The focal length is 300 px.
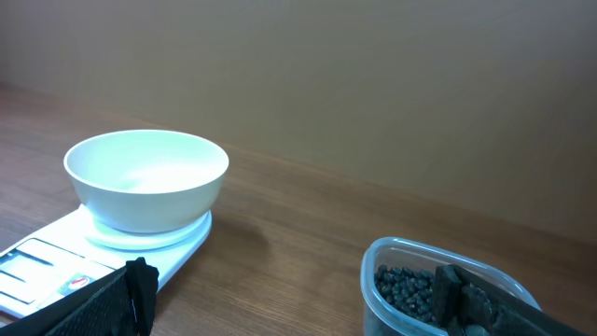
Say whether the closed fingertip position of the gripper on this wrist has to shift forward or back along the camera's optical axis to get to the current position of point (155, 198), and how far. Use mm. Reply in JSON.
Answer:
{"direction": "forward", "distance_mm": 185}

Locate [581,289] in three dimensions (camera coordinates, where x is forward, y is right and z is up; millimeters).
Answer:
(427, 408, -174)

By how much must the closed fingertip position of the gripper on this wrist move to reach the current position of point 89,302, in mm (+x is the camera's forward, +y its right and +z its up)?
(-25, -48, 3)

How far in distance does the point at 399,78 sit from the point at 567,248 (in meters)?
0.417

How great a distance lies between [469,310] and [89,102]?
904 mm

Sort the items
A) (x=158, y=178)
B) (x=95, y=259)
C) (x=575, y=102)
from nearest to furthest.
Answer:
(x=95, y=259), (x=158, y=178), (x=575, y=102)

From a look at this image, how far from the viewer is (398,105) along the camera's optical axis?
0.562 m

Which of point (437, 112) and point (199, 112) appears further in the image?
point (199, 112)

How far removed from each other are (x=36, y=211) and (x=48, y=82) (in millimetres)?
566

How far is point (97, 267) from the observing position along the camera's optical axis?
29.0cm

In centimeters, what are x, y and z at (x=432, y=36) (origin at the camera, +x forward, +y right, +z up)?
(50.6, 23.1, 22.0)

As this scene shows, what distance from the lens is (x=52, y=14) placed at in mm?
691

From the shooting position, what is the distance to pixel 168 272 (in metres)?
0.303

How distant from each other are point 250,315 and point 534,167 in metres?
0.549

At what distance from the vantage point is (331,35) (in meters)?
0.548

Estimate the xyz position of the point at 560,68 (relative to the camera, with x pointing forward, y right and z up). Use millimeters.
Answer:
(474, 419, 156)

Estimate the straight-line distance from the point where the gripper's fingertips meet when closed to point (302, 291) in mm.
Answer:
264

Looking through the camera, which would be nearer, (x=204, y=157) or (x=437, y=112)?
(x=204, y=157)

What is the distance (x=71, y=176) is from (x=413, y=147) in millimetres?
534

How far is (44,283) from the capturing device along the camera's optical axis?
26.9 cm

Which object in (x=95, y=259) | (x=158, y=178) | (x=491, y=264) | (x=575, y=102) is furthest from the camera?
(x=575, y=102)

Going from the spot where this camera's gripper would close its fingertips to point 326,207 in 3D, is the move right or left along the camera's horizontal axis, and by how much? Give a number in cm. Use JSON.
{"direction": "right", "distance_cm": 5.3}

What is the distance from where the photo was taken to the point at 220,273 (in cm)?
34.0

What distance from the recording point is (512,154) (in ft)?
1.766

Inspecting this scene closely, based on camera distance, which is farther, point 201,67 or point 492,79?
point 201,67

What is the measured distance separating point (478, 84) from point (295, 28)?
0.337 m

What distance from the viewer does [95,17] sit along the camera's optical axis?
2.176ft
